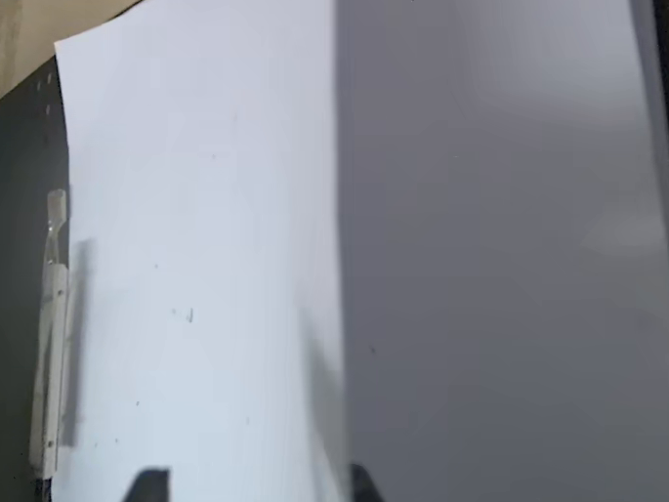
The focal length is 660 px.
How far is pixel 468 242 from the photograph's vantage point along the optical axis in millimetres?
149

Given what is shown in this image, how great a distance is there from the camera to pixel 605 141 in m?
0.129

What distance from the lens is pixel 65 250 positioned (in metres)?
0.280

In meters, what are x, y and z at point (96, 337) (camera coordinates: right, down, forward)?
(-0.093, 0.031, 0.255)

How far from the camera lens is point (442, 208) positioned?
15.3cm

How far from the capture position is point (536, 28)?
0.137 m

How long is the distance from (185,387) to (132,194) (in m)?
0.072

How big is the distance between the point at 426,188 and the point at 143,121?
13.1 centimetres

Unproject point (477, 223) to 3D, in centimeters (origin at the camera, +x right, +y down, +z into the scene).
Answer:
(3.0, -0.7, 14.7)

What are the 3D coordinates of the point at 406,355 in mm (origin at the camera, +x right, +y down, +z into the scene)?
(15, 21, 159)

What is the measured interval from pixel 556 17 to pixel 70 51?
9.31 inches

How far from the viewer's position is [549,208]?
137mm

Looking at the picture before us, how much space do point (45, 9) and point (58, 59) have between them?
4.8 cm

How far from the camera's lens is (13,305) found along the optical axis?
323mm

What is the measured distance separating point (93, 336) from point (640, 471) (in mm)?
196

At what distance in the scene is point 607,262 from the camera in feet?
0.424

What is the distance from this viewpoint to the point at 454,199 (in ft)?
0.495

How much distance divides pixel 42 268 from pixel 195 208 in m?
0.124
